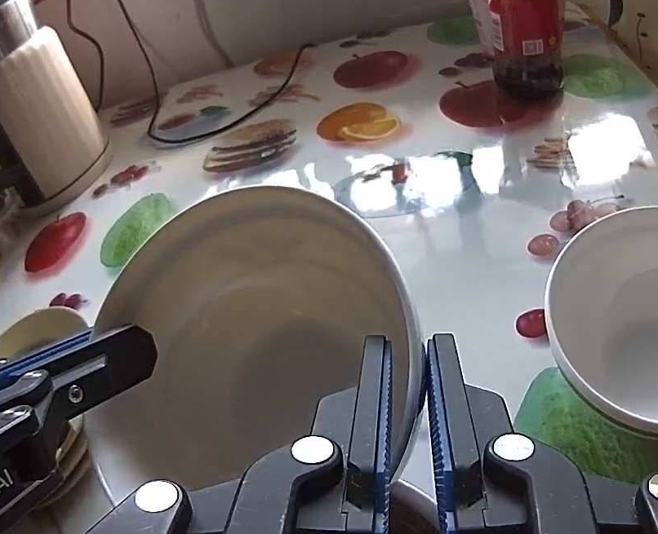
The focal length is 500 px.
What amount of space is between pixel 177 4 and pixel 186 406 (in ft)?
1.993

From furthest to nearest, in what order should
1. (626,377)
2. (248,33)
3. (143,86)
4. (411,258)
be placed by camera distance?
(143,86), (248,33), (411,258), (626,377)

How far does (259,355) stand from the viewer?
163 millimetres

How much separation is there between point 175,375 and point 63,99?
440 millimetres

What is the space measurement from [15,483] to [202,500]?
0.048 meters

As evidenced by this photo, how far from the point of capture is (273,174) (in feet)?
1.366

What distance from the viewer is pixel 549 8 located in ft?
1.083

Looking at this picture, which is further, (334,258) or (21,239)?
(21,239)

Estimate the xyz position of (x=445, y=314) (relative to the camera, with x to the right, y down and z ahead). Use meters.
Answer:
(0.064, 0.027, 0.274)

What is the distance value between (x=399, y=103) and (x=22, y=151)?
399mm

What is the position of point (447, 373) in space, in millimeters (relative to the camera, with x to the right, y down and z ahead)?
(24, 23, 101)

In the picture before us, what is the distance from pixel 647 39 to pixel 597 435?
454 millimetres

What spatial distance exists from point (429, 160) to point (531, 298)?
0.501 ft

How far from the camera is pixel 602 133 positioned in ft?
1.089

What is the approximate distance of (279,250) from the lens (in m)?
0.160

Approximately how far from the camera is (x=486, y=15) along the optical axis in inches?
16.10

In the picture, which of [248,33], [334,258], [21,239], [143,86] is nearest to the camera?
[334,258]

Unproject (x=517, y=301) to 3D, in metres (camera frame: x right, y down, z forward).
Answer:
(0.103, 0.020, 0.264)

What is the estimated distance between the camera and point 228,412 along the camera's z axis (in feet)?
0.531

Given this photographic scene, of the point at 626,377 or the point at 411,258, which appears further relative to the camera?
the point at 411,258

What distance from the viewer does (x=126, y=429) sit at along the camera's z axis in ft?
0.488

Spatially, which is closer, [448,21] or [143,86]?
[448,21]

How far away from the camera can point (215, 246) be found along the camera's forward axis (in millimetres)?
164
